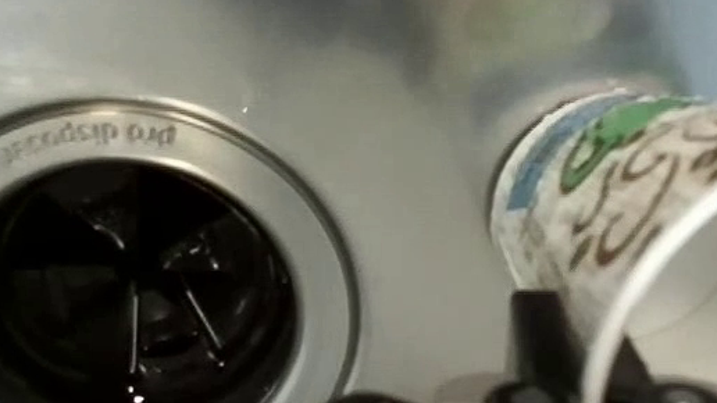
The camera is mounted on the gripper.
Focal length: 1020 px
true distance the drain located at (124, 307) to the surface at (598, 280) = 17.5 cm
the drain located at (124, 307) distance from viewpoint = 29.0 cm
distance camera to the surface at (391, 18) = 23.2 cm
dist the surface at (646, 182) to the surface at (391, 18) = 9.1 cm
